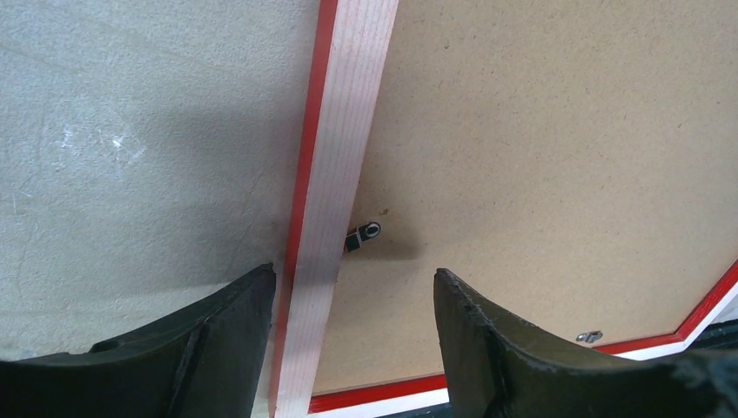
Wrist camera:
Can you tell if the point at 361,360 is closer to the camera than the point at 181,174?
nope
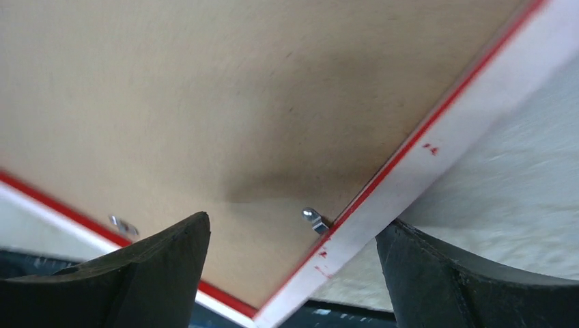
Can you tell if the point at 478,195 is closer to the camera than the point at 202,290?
yep
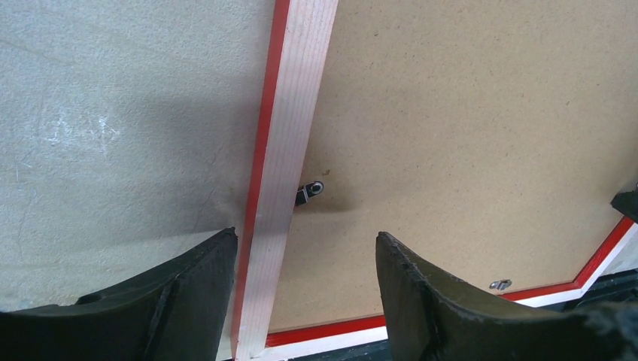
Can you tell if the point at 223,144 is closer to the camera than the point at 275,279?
yep
